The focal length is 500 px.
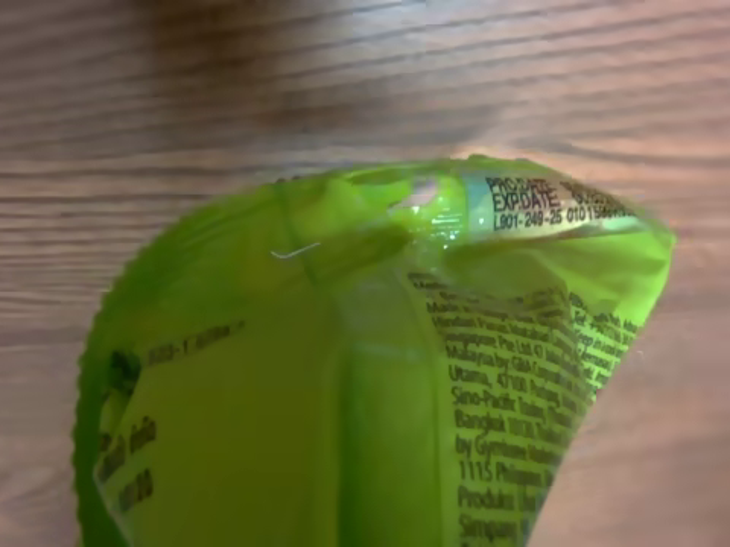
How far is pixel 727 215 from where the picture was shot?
7.97 inches

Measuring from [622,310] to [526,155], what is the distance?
0.099 m

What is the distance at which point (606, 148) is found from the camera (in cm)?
18.1

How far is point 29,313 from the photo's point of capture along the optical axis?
0.199 metres

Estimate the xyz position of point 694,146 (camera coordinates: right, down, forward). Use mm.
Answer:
(122, -47, 184)

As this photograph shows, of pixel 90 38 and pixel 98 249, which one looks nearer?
pixel 90 38

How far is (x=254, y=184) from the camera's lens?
0.176m

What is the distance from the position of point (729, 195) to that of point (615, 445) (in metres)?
0.157

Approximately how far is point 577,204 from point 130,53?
0.136 meters

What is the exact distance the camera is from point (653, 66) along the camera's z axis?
16.6cm

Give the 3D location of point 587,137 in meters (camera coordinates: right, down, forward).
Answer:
(0.080, -0.049, 0.178)

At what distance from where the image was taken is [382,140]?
0.172m

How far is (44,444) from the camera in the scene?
243mm

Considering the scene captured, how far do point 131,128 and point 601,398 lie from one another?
0.251 metres

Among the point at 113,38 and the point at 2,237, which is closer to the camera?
the point at 113,38

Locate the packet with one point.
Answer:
(321, 397)

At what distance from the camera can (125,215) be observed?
17.8 cm
